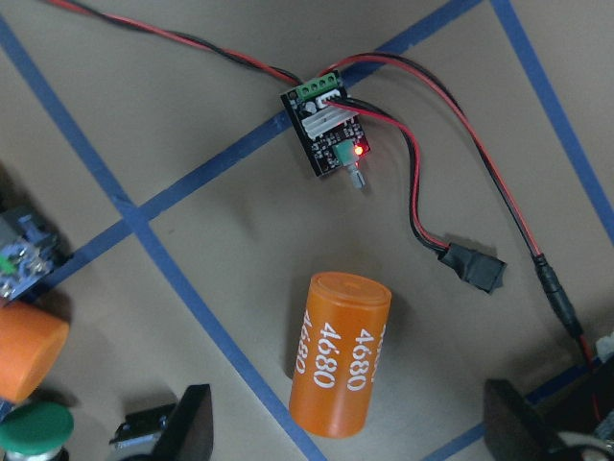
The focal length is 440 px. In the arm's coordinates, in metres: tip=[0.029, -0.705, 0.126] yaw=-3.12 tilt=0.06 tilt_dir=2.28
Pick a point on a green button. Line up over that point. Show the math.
Green button: at (35, 429)
Where the gripper would land: (328, 320)
Gap right in the picture: about -0.167 m
Gap up in the picture: about -0.065 m
Picture right, in the arm's axes = (cos(yaw), sin(yaw)) = (cos(-3.12), sin(-3.12)) = (-1.000, -0.022)
Picture up, in the arm's axes = (-sin(yaw), cos(yaw)) = (0.022, -1.000)
Move = gap right * picture right + gap up * picture up = -0.167 * (-1.000, -0.022) + (-0.065) * (0.022, -1.000) = (0.166, 0.069) m
Goal = tip + move = (0.029, -0.705) + (0.166, 0.069) = (0.195, -0.636) m
Distance to move = sqrt(0.166^2 + 0.069^2) = 0.180 m
Lined up to begin with (within 0.02 m)? 0.180 >= 0.02, so no
